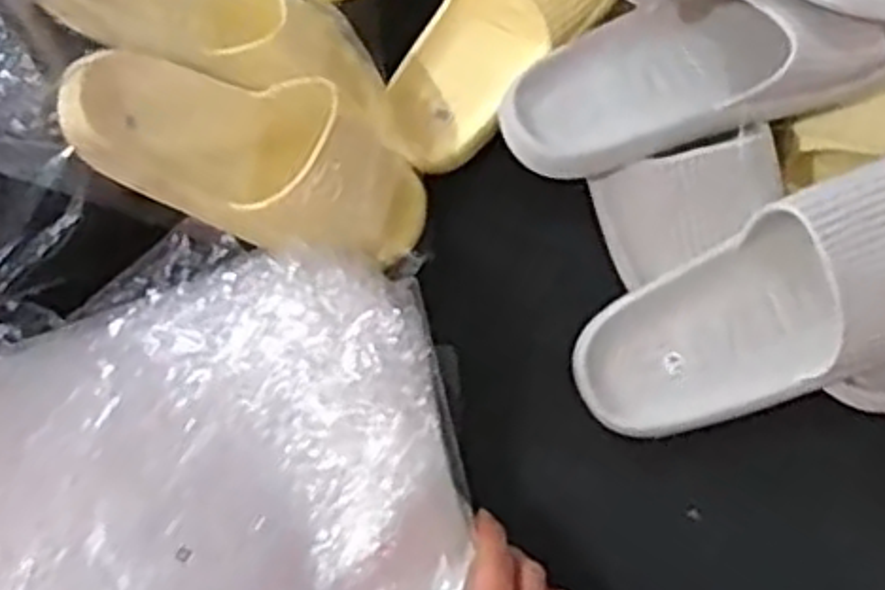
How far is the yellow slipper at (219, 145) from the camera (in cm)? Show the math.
Edge pixels: (59, 128), (422, 185)
True size across the view ≈ 22.1 cm
Size in the image = √((422 − 59)² + (185 − 128)²) = 367 px
Focal length ≈ 1060 px
Depth = focal length × true size / size in the image = 1060 × 22.1 / 367 = 63.8 cm
